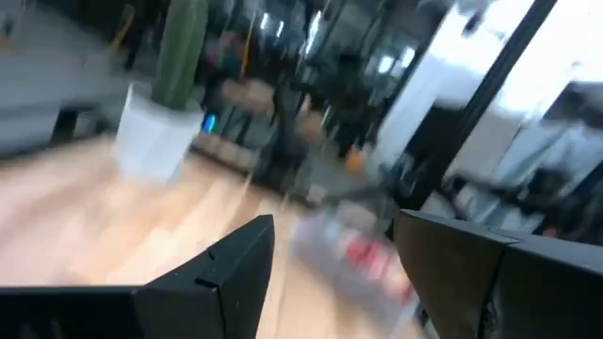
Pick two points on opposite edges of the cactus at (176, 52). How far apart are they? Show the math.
Actual span ≈ 6.0 cm
Opposite edges: (162, 49), (198, 57)
Span in pixels = √((198 − 162)² + (57 − 49)²) = 37 px
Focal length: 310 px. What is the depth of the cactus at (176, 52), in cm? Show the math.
Distance from the camera = focal length × actual span ÷ span in pixels = 310 × 6.0 ÷ 37 = 50.3 cm
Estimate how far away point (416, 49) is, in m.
3.59
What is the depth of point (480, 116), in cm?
74.3
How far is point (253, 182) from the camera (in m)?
0.85
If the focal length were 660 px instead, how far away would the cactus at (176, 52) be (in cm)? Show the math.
Distance from the camera = focal length × actual span ÷ span in pixels = 660 × 6.0 ÷ 37 = 107.0 cm
